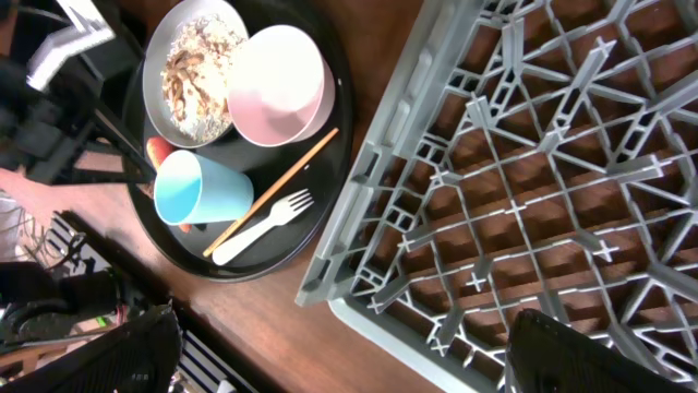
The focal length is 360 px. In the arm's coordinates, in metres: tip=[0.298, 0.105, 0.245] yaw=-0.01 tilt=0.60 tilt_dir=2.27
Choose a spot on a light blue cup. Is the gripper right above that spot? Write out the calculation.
Light blue cup: at (204, 194)
Spot straight below the gripper: (459, 239)
Gap right in the image ~ -0.229 m
Gap up in the image ~ 0.039 m
Image right, in the arm's axes = (cos(yaw), sin(yaw)) = (cos(-0.01), sin(-0.01)) = (1.000, -0.010)
Image up, in the arm's axes = (-sin(yaw), cos(yaw)) = (0.010, 1.000)
Move = gap right * image right + gap up * image up = -0.229 * (1.000, -0.010) + 0.039 * (0.010, 1.000) = (-0.229, 0.041) m
New position = tip + move = (0.298, 0.105) + (-0.229, 0.041) = (0.069, 0.146) m
Distance to move = sqrt((-0.229)**2 + 0.041**2) = 0.233 m
Lined up (within 0.02 m)? 0.233 >= 0.02, so no
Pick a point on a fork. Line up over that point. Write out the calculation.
Fork: at (291, 205)
Spot straight below the gripper: (459, 239)
Gap right in the image ~ -0.180 m
Gap up in the image ~ 0.028 m
Image right, in the arm's axes = (cos(yaw), sin(yaw)) = (cos(-0.01), sin(-0.01)) = (1.000, -0.010)
Image up, in the arm's axes = (-sin(yaw), cos(yaw)) = (0.010, 1.000)
Move = gap right * image right + gap up * image up = -0.180 * (1.000, -0.010) + 0.028 * (0.010, 1.000) = (-0.180, 0.030) m
New position = tip + move = (0.298, 0.105) + (-0.180, 0.030) = (0.118, 0.135) m
Distance to move = sqrt((-0.180)**2 + 0.030**2) = 0.182 m
Already lined up (within 0.02 m)? 0.182 >= 0.02, so no
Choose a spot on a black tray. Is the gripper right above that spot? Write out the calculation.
Black tray: at (263, 163)
Spot straight below the gripper: (459, 239)
Gap right in the image ~ -0.227 m
Gap up in the image ~ 0.079 m
Image right, in the arm's axes = (cos(yaw), sin(yaw)) = (cos(-0.01), sin(-0.01)) = (1.000, -0.010)
Image up, in the arm's axes = (-sin(yaw), cos(yaw)) = (0.010, 1.000)
Move = gap right * image right + gap up * image up = -0.227 * (1.000, -0.010) + 0.079 * (0.010, 1.000) = (-0.226, 0.081) m
New position = tip + move = (0.298, 0.105) + (-0.226, 0.081) = (0.072, 0.186) m
Distance to move = sqrt((-0.226)**2 + 0.081**2) = 0.240 m
Lined up (within 0.02 m)? 0.240 >= 0.02, so no
